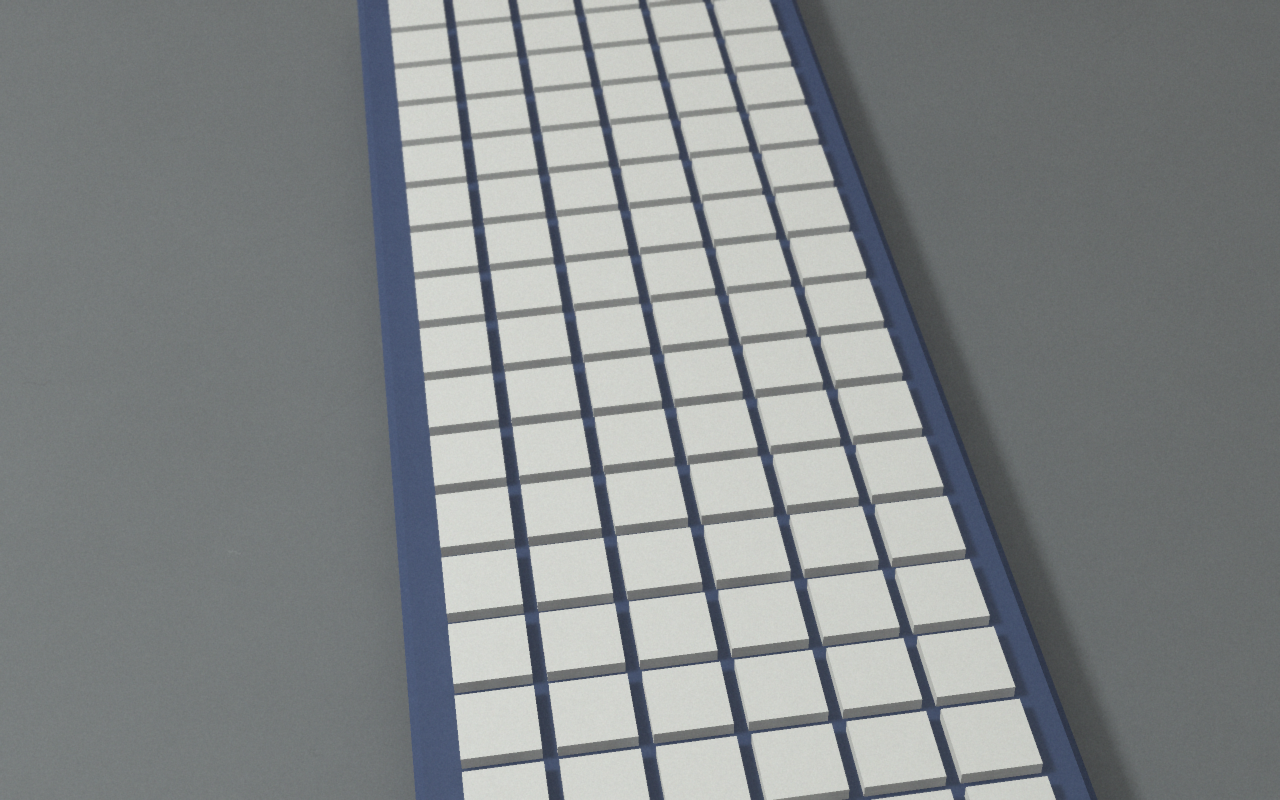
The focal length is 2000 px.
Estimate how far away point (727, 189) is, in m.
0.522
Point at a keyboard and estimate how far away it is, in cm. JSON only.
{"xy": [673, 428], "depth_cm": 46.1}
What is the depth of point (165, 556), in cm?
45.5
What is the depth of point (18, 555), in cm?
45.6
